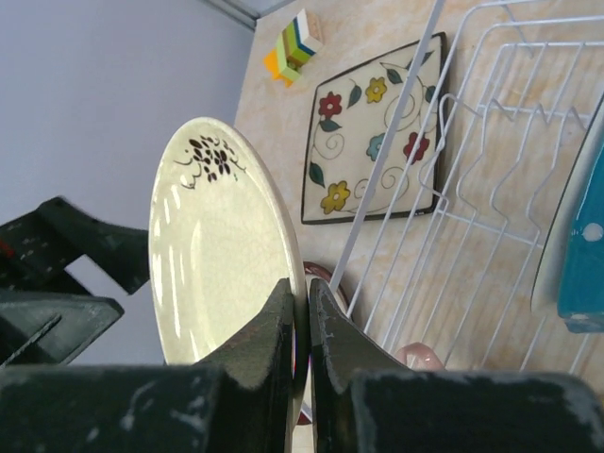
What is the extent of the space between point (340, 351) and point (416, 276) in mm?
375

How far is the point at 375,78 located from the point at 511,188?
0.236 m

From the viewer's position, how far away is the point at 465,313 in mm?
383

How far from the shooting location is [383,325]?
1.492 ft

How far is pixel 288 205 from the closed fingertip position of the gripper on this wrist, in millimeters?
486

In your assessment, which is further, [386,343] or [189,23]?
[189,23]

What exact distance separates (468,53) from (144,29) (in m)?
0.590

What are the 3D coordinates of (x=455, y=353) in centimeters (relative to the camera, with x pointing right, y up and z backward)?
(14.8, -12.2, -38.6)

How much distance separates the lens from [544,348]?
330 mm

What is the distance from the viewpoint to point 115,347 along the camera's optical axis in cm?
77.3

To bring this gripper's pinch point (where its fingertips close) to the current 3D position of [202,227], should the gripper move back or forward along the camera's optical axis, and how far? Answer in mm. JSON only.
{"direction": "forward", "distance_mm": 64}

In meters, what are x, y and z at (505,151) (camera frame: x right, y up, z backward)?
(0.197, 0.073, -0.388)

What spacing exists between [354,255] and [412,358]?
16.9 cm

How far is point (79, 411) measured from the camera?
32mm

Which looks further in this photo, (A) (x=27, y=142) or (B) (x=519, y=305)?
(A) (x=27, y=142)

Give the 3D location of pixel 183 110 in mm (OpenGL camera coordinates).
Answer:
(-233, 228, -813)

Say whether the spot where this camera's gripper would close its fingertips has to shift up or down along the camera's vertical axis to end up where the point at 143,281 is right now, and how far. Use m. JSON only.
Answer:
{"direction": "down", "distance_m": 0.023}

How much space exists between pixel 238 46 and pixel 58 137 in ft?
1.324

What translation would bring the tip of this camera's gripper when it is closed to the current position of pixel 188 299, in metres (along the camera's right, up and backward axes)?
(-0.064, -0.019, -0.079)

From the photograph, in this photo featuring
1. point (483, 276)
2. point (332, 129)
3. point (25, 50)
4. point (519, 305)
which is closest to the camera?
point (519, 305)

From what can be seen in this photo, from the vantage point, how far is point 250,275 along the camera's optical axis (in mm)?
181

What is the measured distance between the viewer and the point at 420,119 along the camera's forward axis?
45.8cm

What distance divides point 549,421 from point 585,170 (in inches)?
6.34

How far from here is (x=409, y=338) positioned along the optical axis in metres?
0.428

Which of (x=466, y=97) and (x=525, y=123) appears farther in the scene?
(x=466, y=97)

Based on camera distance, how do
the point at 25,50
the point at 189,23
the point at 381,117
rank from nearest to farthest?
the point at 381,117, the point at 25,50, the point at 189,23

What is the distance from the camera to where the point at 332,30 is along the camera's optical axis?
0.636m
